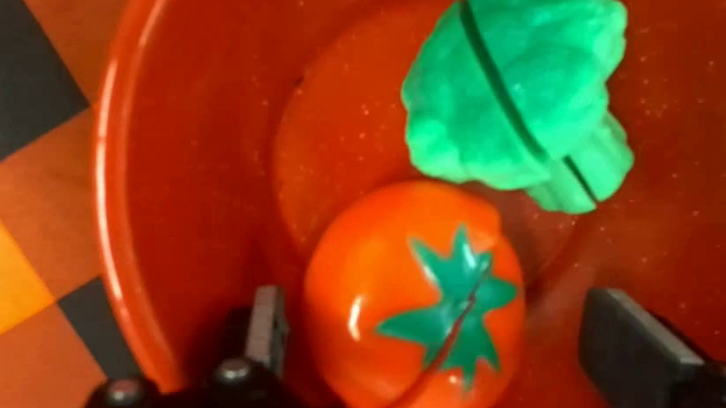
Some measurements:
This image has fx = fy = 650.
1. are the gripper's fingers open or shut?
they're open, with a gap between them.
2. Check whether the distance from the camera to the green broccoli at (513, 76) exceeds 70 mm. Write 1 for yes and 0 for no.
1
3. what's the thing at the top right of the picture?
a green toy broccoli
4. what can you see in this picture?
there's a toy tomato and a toy broccoli in a red bowl on a checkered surface, with gripper fingers at the bottom.
